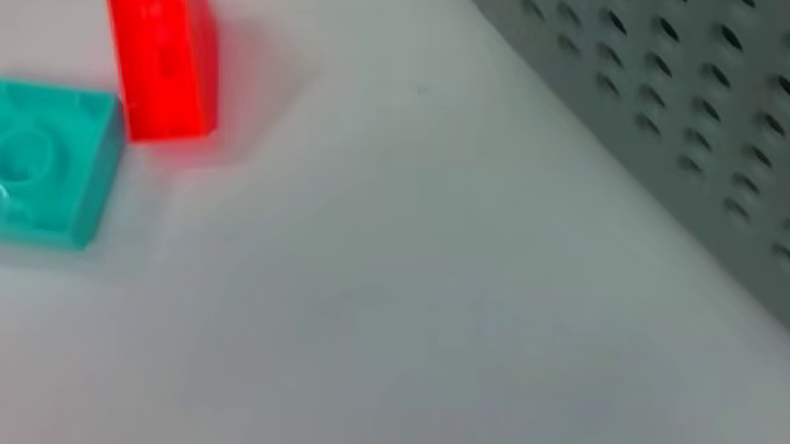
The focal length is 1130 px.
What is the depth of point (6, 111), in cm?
22.9
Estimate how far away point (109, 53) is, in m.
0.248
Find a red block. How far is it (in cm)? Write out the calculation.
Position in the image: (165, 57)
Edge pixels: (119, 69), (219, 56)
Size in pixels = sqrt((219 - 119)^2 + (69 - 56)^2) = 101 px
Physical size ≈ 2.1 cm
Depth = focal length * physical size / size in pixels = 1130 * 2.1 / 101 = 23.5 cm
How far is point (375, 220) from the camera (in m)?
0.227
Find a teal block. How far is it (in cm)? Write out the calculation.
Position in the image: (21, 163)
Edge pixels: (11, 240), (34, 82)
Size in pixels = sqrt((34 - 11)^2 + (240 - 82)^2) = 160 px
Physical size ≈ 3.3 cm
Depth = focal length * physical size / size in pixels = 1130 * 3.3 / 160 = 23.3 cm
